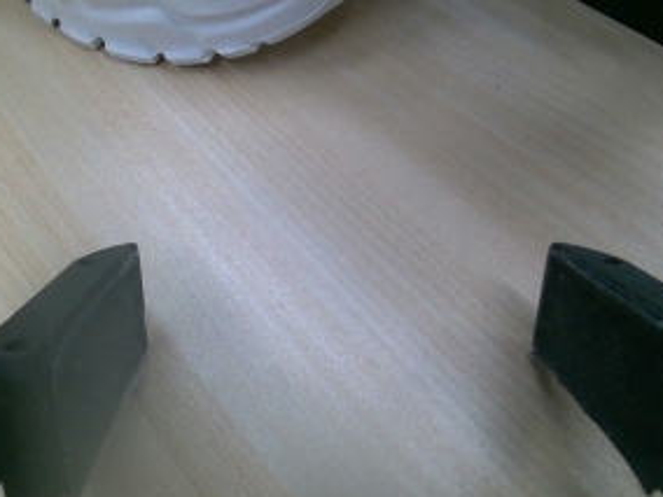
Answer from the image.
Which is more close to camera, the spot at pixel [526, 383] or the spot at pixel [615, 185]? spot at pixel [526, 383]
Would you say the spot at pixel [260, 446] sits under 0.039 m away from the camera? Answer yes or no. no
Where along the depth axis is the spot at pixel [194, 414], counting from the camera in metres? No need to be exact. 0.10
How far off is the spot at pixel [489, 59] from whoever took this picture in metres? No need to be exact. 0.14
